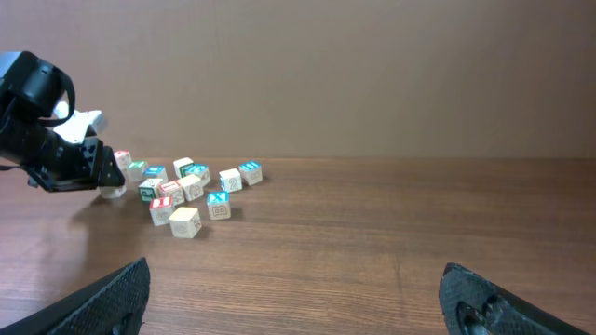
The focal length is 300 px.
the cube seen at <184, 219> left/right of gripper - Left.
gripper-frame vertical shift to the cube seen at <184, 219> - Down by 6.2 inches.
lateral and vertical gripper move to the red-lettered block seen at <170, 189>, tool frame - Left by 7.8 inches; down by 6.2 inches.
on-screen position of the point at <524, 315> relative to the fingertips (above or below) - Below.
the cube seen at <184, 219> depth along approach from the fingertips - 10.3 inches.
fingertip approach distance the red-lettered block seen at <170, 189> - 13.6 inches.
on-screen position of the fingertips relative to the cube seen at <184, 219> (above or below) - Below.
